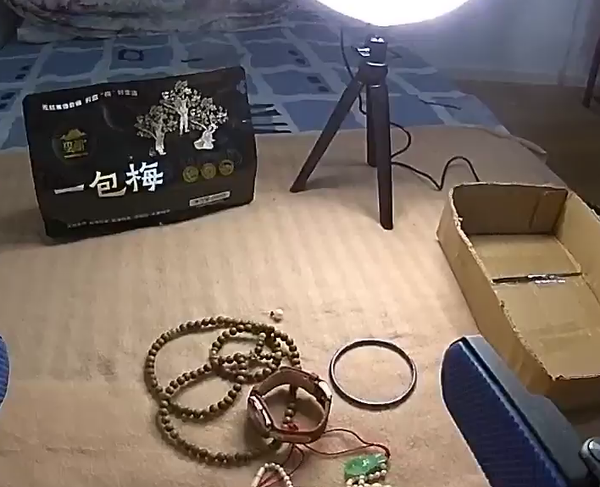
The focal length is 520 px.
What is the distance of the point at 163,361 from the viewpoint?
1.309 feet

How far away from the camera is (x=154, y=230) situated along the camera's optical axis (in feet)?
1.741

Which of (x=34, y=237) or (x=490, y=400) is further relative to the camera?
(x=34, y=237)

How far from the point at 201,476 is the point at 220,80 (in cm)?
38.0

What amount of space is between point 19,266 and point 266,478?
315 mm

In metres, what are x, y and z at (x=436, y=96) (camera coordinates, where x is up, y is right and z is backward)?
(0.274, 0.268, -0.952)

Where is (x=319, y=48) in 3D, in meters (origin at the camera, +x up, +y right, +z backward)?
(0.438, 0.053, -1.128)

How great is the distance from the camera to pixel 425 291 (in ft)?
1.620

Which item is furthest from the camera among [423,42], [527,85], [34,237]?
[527,85]

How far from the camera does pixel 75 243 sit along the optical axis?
0.498m

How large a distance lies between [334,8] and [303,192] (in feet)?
0.726

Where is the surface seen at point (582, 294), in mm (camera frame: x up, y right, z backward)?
(-60, 301, -495)

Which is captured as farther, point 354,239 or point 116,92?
point 354,239

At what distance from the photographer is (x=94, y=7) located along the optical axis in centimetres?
105.2

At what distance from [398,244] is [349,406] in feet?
0.718

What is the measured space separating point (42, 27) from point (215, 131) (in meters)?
0.812

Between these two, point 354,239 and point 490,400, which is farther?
point 354,239

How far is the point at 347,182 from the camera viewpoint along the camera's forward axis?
64.6 cm

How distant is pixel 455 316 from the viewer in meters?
0.470

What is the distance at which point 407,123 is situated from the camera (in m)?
0.829

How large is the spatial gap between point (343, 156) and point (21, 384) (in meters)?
0.496

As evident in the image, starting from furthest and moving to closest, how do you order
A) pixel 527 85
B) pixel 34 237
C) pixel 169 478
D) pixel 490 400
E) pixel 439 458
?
pixel 527 85
pixel 34 237
pixel 439 458
pixel 169 478
pixel 490 400

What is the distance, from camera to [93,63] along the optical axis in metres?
0.961
